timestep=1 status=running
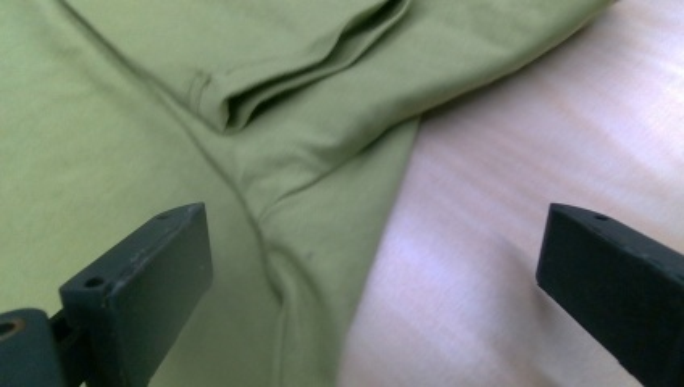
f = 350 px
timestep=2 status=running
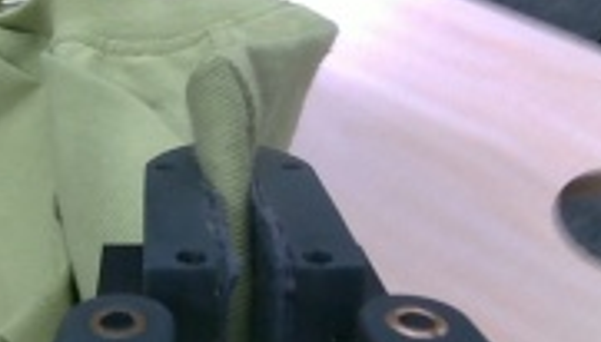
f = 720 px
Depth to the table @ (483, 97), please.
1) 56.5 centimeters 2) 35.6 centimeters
2) 35.6 centimeters
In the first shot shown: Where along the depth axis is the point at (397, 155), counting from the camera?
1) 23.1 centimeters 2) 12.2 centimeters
2) 12.2 centimeters
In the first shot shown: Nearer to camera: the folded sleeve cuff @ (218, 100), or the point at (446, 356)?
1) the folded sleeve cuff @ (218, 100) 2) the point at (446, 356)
2) the point at (446, 356)
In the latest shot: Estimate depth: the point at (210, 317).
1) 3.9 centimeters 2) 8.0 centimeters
2) 8.0 centimeters
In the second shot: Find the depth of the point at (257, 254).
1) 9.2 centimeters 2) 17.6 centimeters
1) 9.2 centimeters
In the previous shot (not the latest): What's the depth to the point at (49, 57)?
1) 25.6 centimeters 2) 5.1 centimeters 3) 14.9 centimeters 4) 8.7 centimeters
3) 14.9 centimeters
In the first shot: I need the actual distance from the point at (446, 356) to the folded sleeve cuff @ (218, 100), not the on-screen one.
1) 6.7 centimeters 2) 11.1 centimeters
2) 11.1 centimeters
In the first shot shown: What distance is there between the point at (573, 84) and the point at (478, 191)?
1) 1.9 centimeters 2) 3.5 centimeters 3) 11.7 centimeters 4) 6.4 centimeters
4) 6.4 centimeters
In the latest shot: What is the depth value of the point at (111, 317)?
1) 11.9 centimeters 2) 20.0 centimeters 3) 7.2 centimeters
3) 7.2 centimeters
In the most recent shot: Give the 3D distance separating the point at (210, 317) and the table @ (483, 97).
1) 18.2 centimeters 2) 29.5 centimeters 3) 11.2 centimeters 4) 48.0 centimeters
2) 29.5 centimeters
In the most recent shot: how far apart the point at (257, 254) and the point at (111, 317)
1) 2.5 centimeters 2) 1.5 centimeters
1) 2.5 centimeters
